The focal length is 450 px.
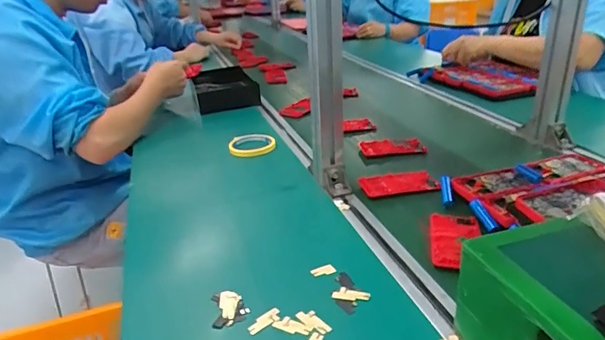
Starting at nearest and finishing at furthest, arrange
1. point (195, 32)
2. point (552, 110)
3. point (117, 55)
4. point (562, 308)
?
point (562, 308), point (552, 110), point (117, 55), point (195, 32)

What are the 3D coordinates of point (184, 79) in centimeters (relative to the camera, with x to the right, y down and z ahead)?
(-29.2, -22.4, 110.9)

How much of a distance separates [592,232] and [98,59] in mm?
1501

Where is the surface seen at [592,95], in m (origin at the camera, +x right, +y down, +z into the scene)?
(0.756, -0.195, 1.170)

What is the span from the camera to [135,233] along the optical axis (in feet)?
3.787

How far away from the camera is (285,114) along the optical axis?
106.4cm

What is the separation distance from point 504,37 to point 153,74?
3.094 feet

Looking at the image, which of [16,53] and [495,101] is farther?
[495,101]

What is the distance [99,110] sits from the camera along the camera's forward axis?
89.3 cm

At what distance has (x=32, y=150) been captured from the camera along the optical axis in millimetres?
898

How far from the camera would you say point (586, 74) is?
1111 mm

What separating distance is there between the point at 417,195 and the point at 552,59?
13.86 inches

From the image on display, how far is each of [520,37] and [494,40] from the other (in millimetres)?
74

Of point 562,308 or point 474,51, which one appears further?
point 474,51

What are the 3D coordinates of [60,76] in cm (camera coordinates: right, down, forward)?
(-47.1, -18.1, 87.3)

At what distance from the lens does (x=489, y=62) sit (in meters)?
1.258

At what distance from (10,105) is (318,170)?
1.959 ft

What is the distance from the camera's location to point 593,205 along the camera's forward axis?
1.338 feet

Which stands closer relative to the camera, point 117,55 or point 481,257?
point 481,257

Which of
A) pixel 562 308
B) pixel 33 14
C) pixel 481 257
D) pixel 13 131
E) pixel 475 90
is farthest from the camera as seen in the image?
pixel 475 90

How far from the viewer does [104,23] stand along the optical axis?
4.715ft

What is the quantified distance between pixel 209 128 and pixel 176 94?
11.5cm

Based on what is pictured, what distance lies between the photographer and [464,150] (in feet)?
3.898
